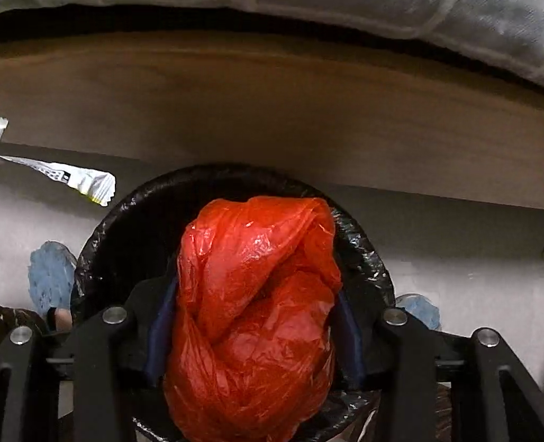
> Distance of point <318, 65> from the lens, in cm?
12.0 cm
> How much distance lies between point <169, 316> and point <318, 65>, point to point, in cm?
10.7 cm
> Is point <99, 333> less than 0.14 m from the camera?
yes
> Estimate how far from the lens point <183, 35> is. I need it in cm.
11.7 cm
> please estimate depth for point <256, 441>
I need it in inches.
3.3 in
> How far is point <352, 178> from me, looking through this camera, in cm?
25.1 cm
